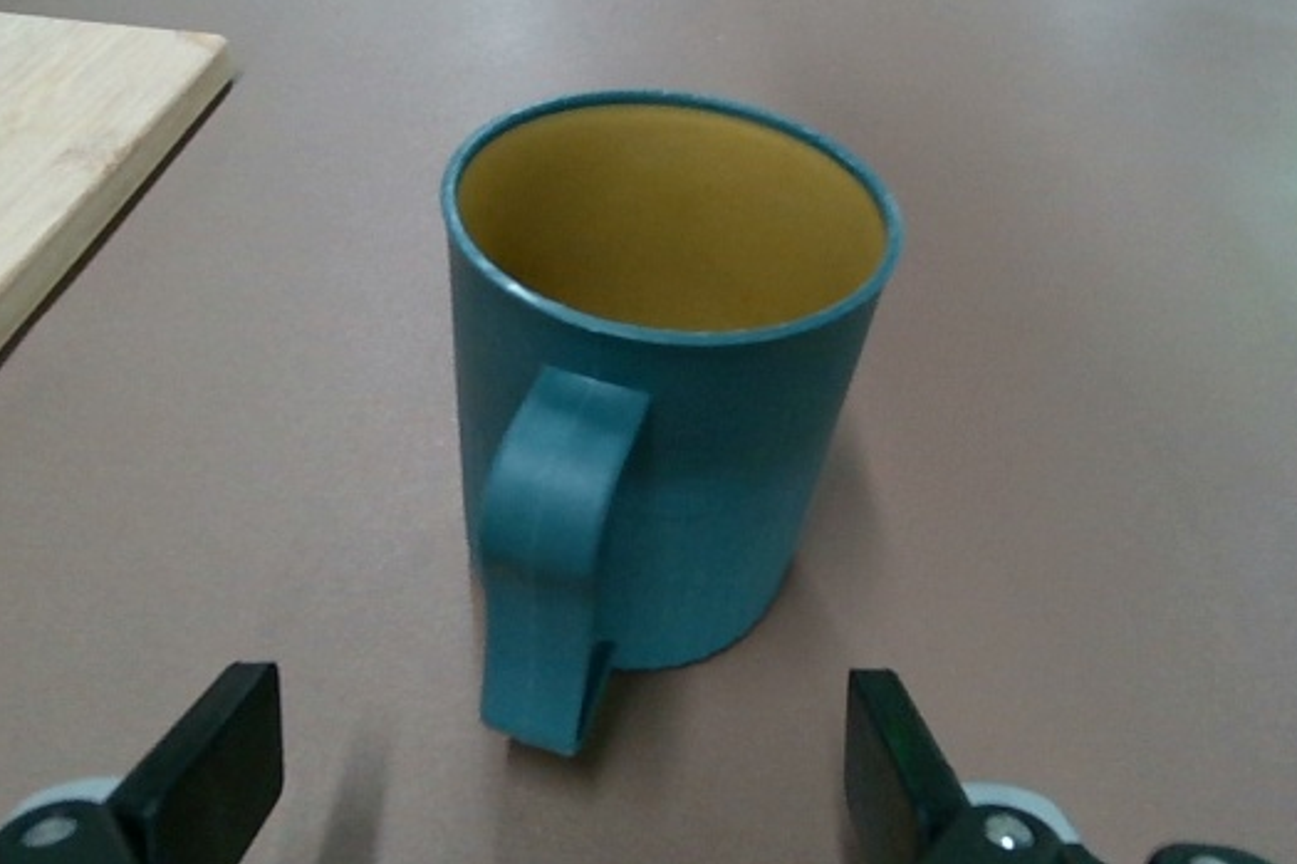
the cutting board range from camera	31.2 centimetres
the cup width	6.9 centimetres
the cup depth from viewpoint	21.3 centimetres
